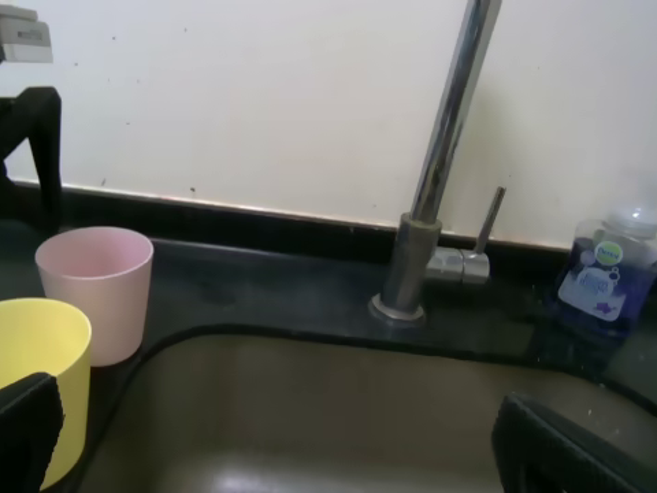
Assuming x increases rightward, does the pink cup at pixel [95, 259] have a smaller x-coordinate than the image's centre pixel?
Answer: Yes.
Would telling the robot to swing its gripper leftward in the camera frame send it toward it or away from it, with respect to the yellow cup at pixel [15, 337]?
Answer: Toward it.
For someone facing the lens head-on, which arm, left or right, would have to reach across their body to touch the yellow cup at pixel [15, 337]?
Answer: Left.
